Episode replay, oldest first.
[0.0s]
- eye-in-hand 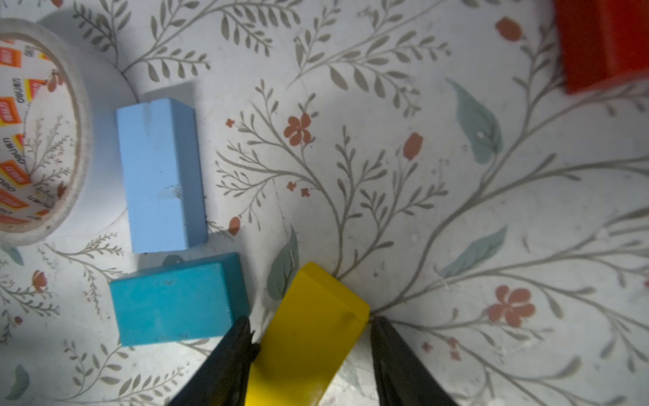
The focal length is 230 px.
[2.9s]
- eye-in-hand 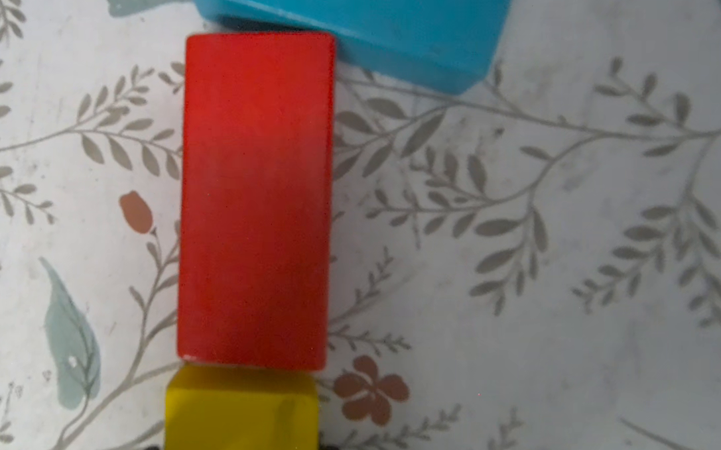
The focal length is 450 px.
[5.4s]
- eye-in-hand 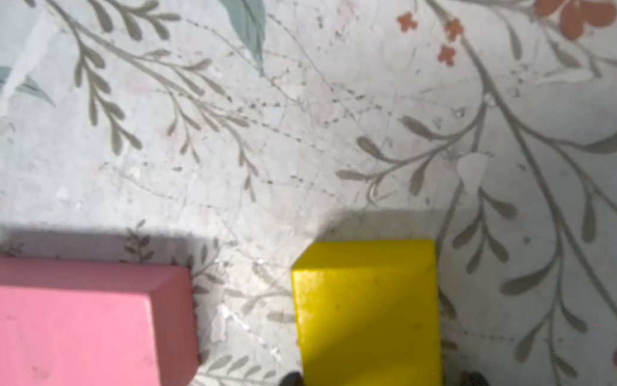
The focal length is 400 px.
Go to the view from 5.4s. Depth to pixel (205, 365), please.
0.118 m
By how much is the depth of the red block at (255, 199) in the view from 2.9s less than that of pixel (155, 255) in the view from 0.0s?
0.033 m
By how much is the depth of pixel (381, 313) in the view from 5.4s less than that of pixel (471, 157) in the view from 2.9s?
0.025 m
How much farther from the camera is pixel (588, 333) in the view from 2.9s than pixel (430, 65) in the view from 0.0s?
0.020 m
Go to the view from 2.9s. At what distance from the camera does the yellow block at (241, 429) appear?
0.080 m
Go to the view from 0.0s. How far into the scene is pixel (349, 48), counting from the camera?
0.094 m
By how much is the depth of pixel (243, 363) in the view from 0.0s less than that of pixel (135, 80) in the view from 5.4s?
0.021 m
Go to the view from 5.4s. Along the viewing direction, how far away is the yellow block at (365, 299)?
0.080 m
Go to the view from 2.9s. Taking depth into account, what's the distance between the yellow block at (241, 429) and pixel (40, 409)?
0.054 m
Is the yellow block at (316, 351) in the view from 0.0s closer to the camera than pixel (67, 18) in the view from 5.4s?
Yes
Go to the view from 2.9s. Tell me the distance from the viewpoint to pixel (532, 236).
0.107 m
